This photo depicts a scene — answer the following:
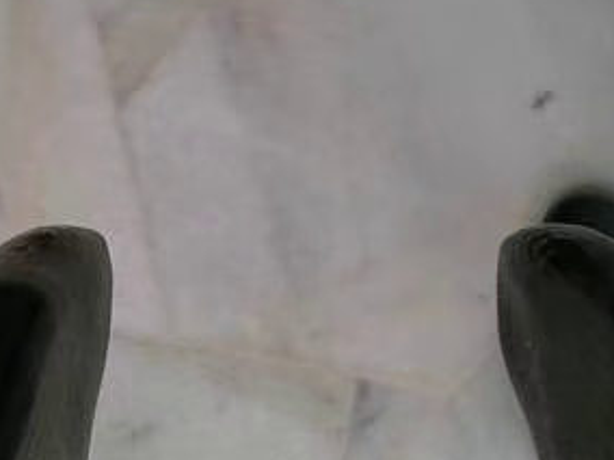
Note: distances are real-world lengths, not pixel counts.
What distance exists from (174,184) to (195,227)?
38mm

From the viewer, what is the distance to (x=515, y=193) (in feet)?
2.13

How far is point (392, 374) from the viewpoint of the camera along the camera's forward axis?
0.66m

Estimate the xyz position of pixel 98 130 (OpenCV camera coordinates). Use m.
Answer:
(-0.168, -0.081, 0.696)

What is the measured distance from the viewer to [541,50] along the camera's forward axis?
644mm

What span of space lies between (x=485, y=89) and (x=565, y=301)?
58.4 cm

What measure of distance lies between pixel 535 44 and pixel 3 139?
424 millimetres

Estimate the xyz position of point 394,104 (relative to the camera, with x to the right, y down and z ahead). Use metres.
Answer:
(0.064, -0.095, 0.660)

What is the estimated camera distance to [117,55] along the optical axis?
2.271 ft

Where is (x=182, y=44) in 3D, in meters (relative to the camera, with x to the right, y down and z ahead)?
(-0.098, -0.147, 0.684)

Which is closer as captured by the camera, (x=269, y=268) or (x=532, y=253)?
(x=532, y=253)

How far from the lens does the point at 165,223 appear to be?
0.69 meters

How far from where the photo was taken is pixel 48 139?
0.70 m

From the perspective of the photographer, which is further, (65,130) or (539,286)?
(65,130)

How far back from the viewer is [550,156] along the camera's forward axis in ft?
2.12

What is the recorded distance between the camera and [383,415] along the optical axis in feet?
2.18

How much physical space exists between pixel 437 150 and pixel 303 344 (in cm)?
17.6

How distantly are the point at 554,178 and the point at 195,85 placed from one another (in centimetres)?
27.7

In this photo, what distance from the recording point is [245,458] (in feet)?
2.23

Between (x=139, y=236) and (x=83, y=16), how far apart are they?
0.18 meters

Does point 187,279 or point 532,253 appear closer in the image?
point 532,253
